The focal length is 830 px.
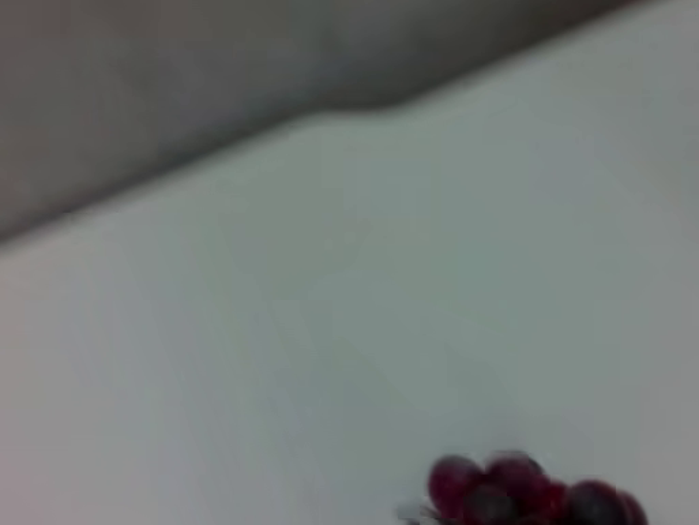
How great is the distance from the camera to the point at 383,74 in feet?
1.52

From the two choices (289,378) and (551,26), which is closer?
(289,378)

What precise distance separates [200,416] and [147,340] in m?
0.05

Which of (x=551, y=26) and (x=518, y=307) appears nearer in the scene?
(x=518, y=307)

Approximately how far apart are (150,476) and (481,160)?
0.22 metres

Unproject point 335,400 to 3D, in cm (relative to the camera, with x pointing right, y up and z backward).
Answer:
(-0.6, -5.9, -35.1)

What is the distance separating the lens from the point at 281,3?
0.41 meters

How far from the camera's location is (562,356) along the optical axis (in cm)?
34.4

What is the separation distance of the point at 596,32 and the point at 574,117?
0.07 meters

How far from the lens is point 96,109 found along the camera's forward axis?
1.377ft

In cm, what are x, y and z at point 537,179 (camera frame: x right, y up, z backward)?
(9.0, 4.0, -40.3)

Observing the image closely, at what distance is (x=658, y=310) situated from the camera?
1.148 feet

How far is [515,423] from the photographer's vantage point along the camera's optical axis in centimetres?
33.1

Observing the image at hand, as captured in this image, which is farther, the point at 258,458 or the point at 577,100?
the point at 577,100

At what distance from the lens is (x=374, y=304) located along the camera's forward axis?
0.38 metres

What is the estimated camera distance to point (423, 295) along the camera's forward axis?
0.38 m

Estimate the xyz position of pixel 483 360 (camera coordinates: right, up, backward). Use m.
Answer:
(0.056, -0.041, -0.350)

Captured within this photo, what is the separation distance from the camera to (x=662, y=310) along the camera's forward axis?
349mm

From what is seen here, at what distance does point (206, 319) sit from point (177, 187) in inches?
3.56

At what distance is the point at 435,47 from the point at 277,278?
0.543ft

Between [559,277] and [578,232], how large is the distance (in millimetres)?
26
